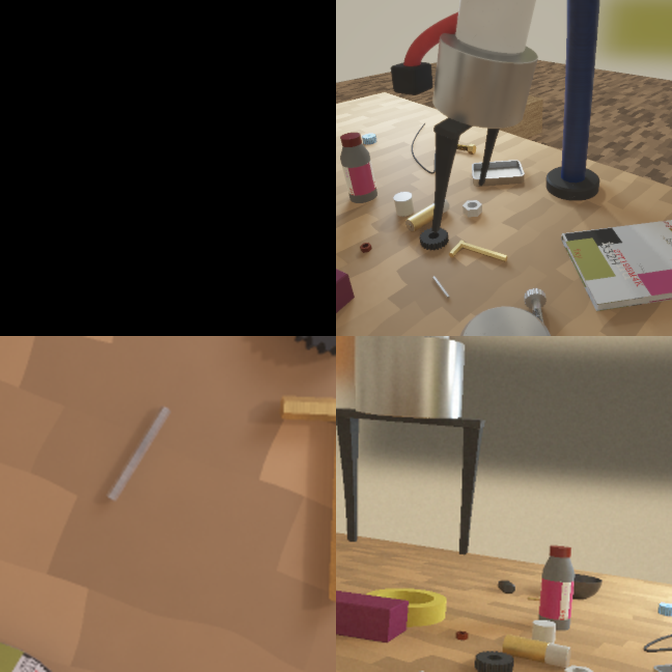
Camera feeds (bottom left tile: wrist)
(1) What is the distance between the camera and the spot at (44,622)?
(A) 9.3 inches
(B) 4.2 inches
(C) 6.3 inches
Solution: (A) 9.3 inches
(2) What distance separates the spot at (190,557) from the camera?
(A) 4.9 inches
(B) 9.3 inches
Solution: (B) 9.3 inches
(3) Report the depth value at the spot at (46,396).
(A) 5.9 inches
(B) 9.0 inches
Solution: (B) 9.0 inches
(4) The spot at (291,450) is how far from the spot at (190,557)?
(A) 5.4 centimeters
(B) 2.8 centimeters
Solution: (A) 5.4 centimeters
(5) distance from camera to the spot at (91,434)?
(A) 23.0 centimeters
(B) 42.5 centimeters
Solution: (A) 23.0 centimeters
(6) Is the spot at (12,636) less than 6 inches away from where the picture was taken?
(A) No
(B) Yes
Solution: (A) No
